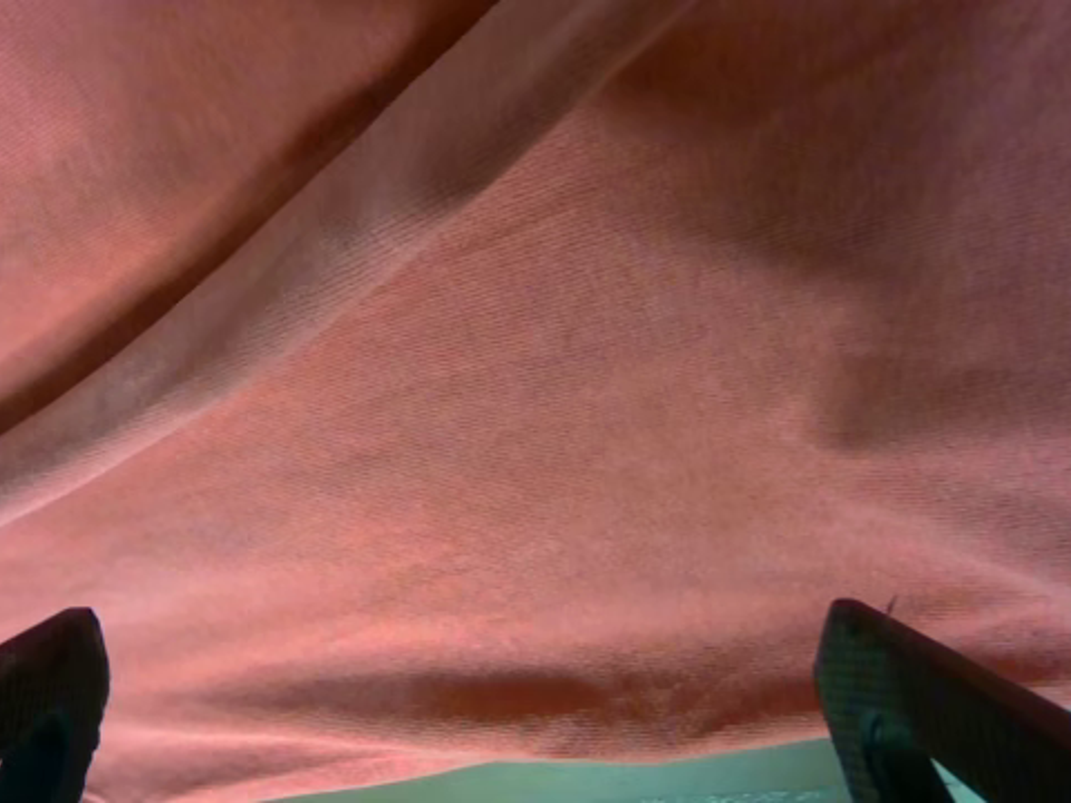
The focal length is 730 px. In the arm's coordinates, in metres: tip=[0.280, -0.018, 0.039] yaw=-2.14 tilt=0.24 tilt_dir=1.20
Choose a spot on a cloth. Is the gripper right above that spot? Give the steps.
Cloth: pixel (445, 346)
Where the gripper would land: (520, 456)
Offset right in the image ≈ -0.015 m
Offset up in the image ≈ 0.021 m
Image right, in the arm's axes = (cos(yaw), sin(yaw)) = (cos(-2.14), sin(-2.14)) = (-0.539, -0.842)
Image up, in the arm's axes = (-sin(yaw), cos(yaw)) = (0.842, -0.539)
Move = offset right × image right + offset up × image up = -0.015 × (-0.539, -0.842) + 0.021 × (0.842, -0.539) = (0.026, 0.001) m
Goal = tip + move = (0.280, -0.018) + (0.026, 0.001) = (0.306, -0.017) m
Length of the move = √(0.026² + 0.001²) = 0.026 m
Lined up (within 0.02 m)? 0.026 ≥ 0.02, so no
